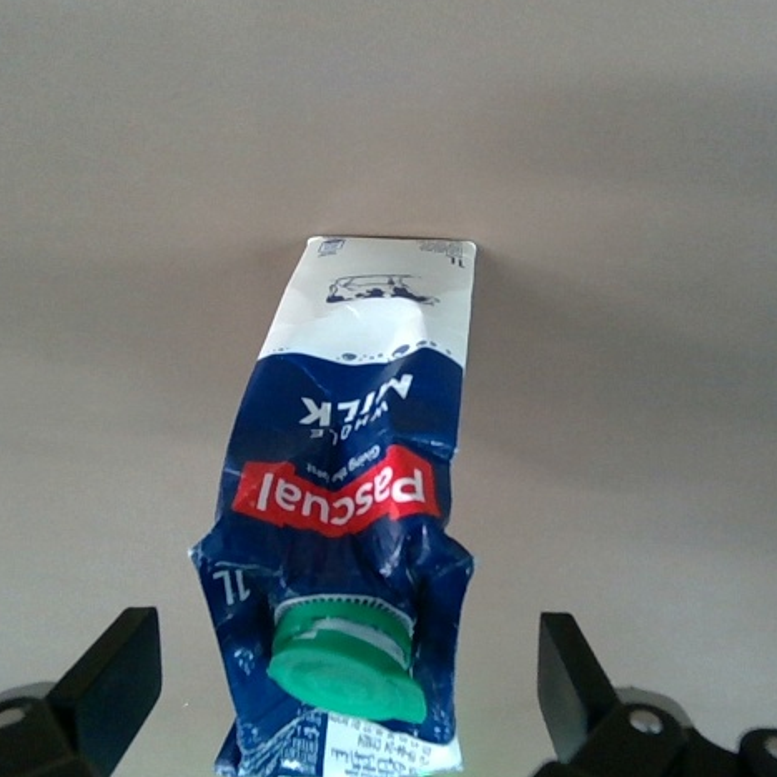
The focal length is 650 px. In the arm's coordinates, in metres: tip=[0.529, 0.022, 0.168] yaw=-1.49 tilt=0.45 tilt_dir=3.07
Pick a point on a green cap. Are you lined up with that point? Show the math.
Green cap: at (340, 648)
Spot straight below the gripper: (355, 627)
Offset right in the image ≈ 0.000 m
Offset up in the image ≈ 0.029 m (measured in the arm's xy plane; from this camera angle, the point appears below the landing spot)
Image right, in the arm's axes = (cos(yaw), sin(yaw)) = (cos(-1.49), sin(-1.49)) = (0.081, -0.997)
Image up, in the arm's axes = (-sin(yaw), cos(yaw)) = (0.997, 0.081)
Move = offset right × image right + offset up × image up = 0.000 × (0.081, -0.997) + 0.029 × (0.997, 0.081) = (0.029, 0.002) m
New position = tip + move = (0.529, 0.022) + (0.029, 0.002) = (0.558, 0.024) m
Distance to move = √(0.029² + 0.002²) = 0.029 m
Lined up (within 0.02 m)? 0.029 ≥ 0.02, so no
